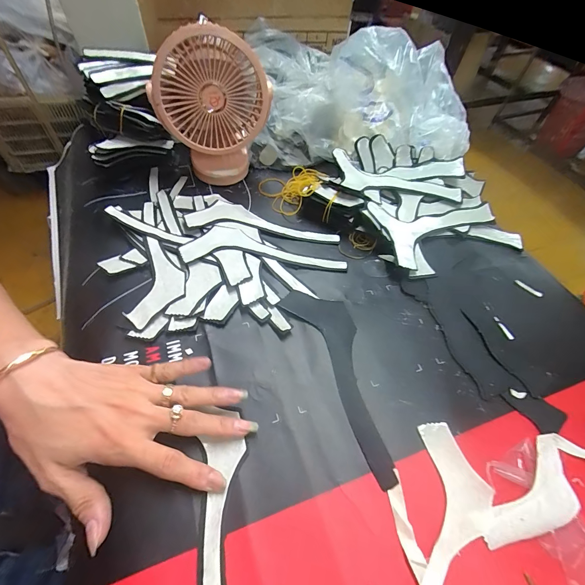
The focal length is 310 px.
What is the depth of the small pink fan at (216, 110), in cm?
39.3
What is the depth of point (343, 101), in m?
0.417
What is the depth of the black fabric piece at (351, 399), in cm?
29.2
